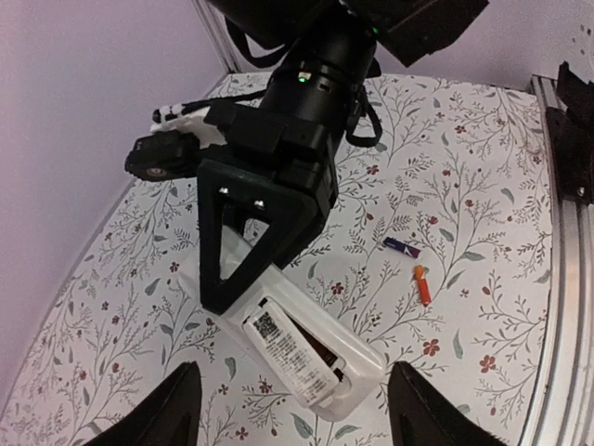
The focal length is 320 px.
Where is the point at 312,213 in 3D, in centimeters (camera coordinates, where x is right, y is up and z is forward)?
(0.9, 0.2, 15.3)

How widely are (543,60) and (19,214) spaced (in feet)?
3.320

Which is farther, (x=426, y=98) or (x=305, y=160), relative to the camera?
(x=426, y=98)

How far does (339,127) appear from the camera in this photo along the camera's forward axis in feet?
0.592

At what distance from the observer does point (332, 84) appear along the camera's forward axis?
0.174 m

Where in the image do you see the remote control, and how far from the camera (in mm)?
[305,358], 150 mm

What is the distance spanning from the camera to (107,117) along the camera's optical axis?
1.750 ft

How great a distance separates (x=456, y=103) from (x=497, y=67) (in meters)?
0.162

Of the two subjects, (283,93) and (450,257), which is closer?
(283,93)

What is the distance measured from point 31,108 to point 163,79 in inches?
12.24

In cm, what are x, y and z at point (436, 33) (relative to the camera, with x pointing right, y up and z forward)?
(8.4, 10.8, 15.2)

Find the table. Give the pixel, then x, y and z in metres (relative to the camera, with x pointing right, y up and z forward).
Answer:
(464, 139), at (0.255, 0.117, 0.418)

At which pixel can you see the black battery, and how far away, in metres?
(401, 246), 0.347 metres

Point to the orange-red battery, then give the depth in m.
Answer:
[422,285], 0.312 m

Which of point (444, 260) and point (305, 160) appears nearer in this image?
point (305, 160)

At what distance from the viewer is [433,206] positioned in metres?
0.372

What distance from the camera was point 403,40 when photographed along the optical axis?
0.157 metres

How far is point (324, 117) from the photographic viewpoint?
0.171m

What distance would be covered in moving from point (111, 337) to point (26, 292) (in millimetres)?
241

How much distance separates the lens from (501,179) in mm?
362

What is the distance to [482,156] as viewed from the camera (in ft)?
1.288
